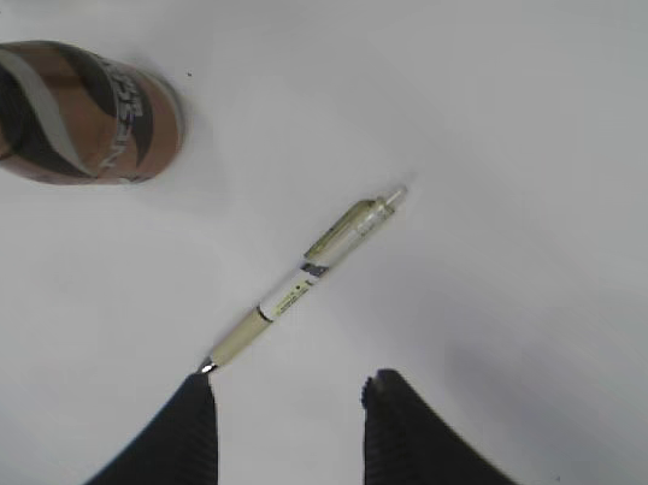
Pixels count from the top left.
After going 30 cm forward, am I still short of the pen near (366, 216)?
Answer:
No
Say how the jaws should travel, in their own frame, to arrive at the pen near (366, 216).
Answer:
Right by 4.1 cm, down by 2.2 cm and forward by 16.6 cm
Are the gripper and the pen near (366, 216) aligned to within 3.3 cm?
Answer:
No
